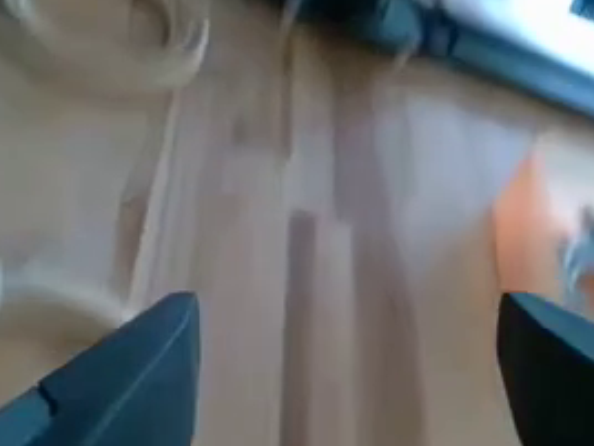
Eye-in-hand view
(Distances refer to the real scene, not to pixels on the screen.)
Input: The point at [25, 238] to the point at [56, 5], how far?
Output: Measured point to point, the point at [25, 238] and the point at [56, 5] are 20.3cm apart.
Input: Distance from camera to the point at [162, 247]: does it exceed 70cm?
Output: No.
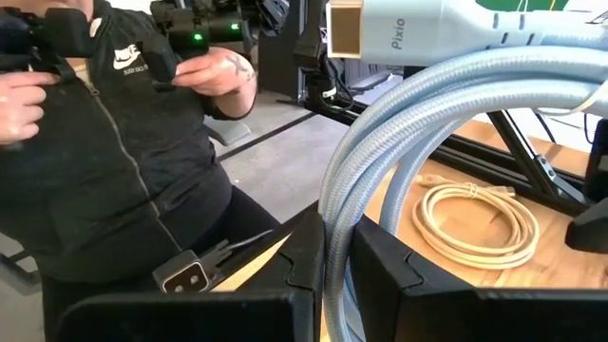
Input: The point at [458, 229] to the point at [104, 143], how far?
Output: Measured point to point, the point at [458, 229] and the point at [104, 143] are 60.8cm apart.
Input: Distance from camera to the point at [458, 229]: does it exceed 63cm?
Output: No.
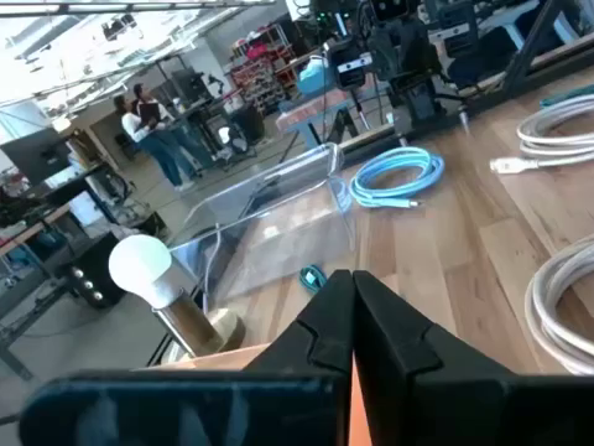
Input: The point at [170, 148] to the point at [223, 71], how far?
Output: Measured point to point, the point at [170, 148] and the point at [223, 71] are 115.7cm apart.
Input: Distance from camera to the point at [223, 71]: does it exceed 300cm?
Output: Yes.
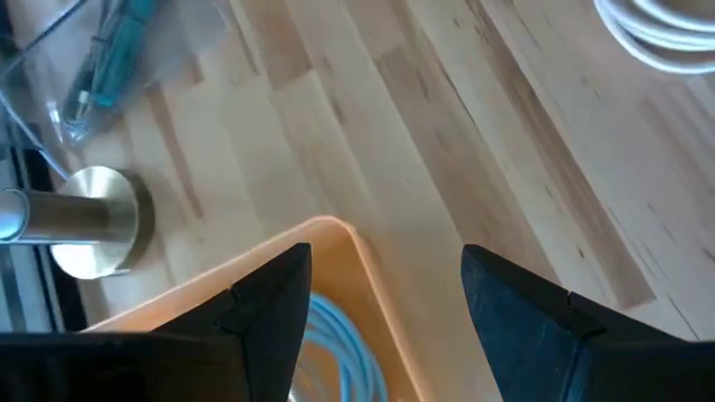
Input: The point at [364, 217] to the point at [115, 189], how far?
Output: Measured point to point, the point at [364, 217] and the point at [115, 189] are 22.0cm apart.
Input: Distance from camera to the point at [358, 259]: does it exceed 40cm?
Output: No.
